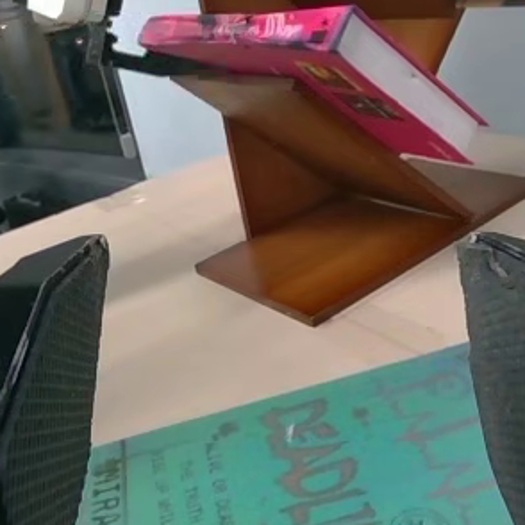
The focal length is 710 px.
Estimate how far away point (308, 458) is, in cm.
34.6
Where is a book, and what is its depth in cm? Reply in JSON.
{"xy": [327, 49], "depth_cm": 38.9}
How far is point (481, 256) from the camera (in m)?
0.10
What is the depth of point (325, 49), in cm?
39.0
